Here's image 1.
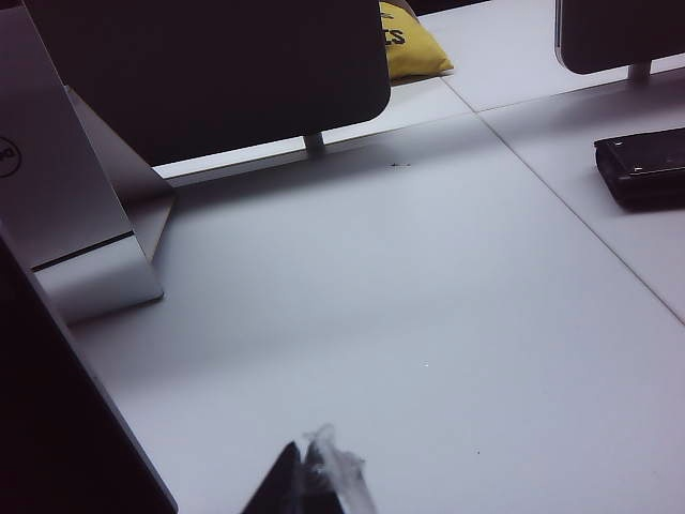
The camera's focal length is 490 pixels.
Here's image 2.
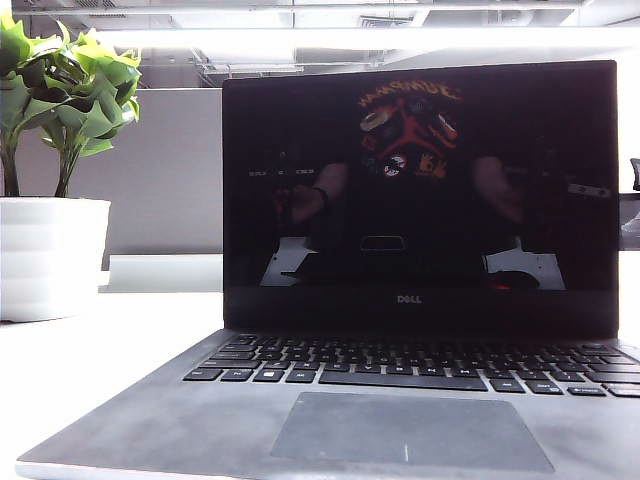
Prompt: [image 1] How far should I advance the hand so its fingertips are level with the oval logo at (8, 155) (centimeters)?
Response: The oval logo at (8, 155) is 23.4 cm ahead.

